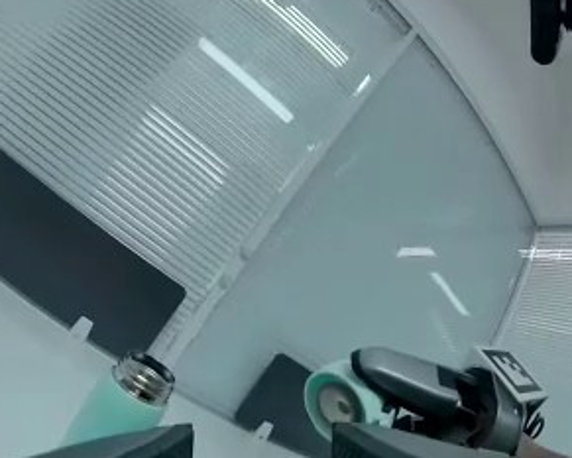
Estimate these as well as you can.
Q1. whats closer to the camera the spot at (457, 61) or the cup @ (120, 400)
A1. the cup @ (120, 400)

Q2. Which is further off, the spot at (162, 276) or the spot at (488, 71)?
A2. the spot at (488, 71)

Q3. I'm trying to tell which is farther from the camera, the spot at (242, 34) or the spot at (453, 207).
A3. the spot at (453, 207)

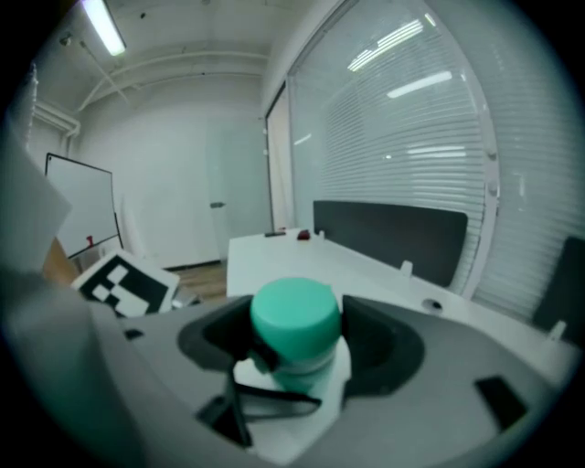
Q4. whats closer to the camera the spot at (370, 168) or the round lid @ (295, 315)
A4. the round lid @ (295, 315)

Q5. Which is further off, the spot at (297, 349) or the spot at (248, 187)?
A5. the spot at (248, 187)

Q6. I'm trying to tell which is farther from the camera, the spot at (396, 185) or the spot at (207, 168).
A6. the spot at (207, 168)

